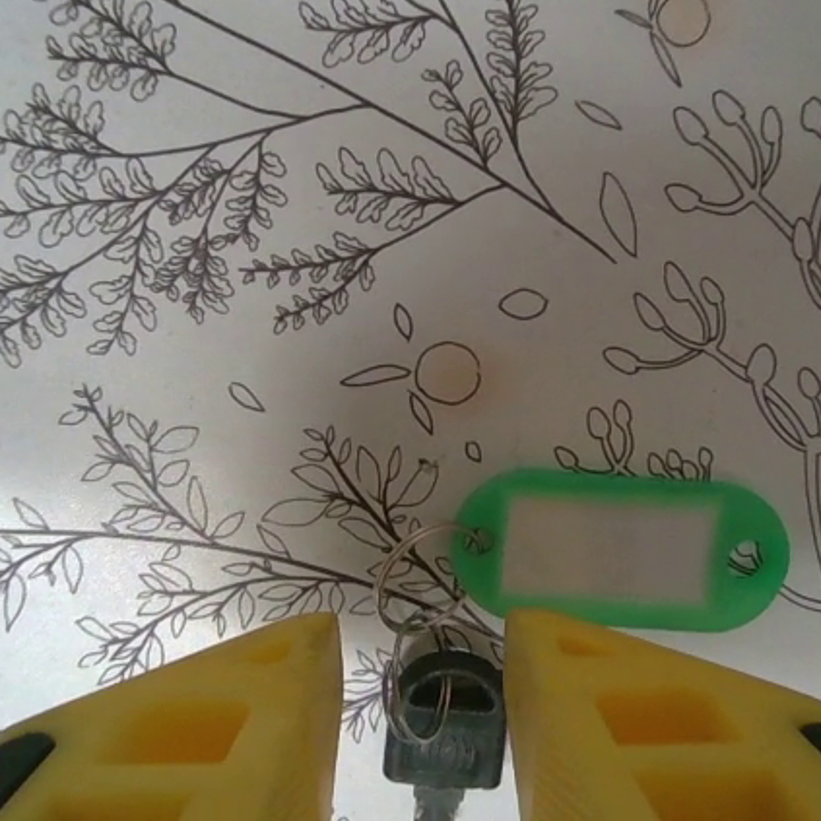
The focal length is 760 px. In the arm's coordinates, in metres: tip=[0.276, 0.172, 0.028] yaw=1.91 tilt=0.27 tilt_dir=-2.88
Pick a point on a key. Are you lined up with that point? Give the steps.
Key: pixel (447, 750)
Going straight down, the gripper lands at: (420, 581)
Offset right in the picture ≈ 0.003 m
Offset up in the picture ≈ -0.027 m
Picture right, in the arm's axes = (cos(yaw), sin(yaw)) = (cos(1.91), sin(1.91)) = (-0.333, 0.943)
Picture up, in the arm's axes = (-sin(yaw), cos(yaw)) = (-0.943, -0.333)
Move = offset right × picture right + offset up × picture up = 0.003 × (-0.333, 0.943) + (-0.027) × (-0.943, -0.333) = (0.024, 0.012) m
Target = tip + move = (0.276, 0.172) + (0.024, 0.012) = (0.300, 0.184) m
Distance to move = √(0.024² + 0.012²) = 0.027 m
Lined up (within 0.02 m)? 0.027 ≥ 0.02, so no
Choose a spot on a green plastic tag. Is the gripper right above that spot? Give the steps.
Green plastic tag: pixel (618, 550)
Going straight down, the gripper lands at: (420, 581)
Offset right in the picture ≈ 0.029 m
Offset up in the picture ≈ 0.004 m
Picture right, in the arm's axes = (cos(yaw), sin(yaw)) = (cos(1.91), sin(1.91)) = (-0.333, 0.943)
Picture up, in the arm's axes = (-sin(yaw), cos(yaw)) = (-0.943, -0.333)
Move = offset right × picture right + offset up × picture up = 0.029 × (-0.333, 0.943) + 0.004 × (-0.943, -0.333) = (-0.013, 0.026) m
Target = tip + move = (0.276, 0.172) + (-0.013, 0.026) = (0.263, 0.198) m
Distance to move = √((-0.013)² + 0.026²) = 0.029 m
Lined up (within 0.02 m)? 0.029 ≥ 0.02, so no
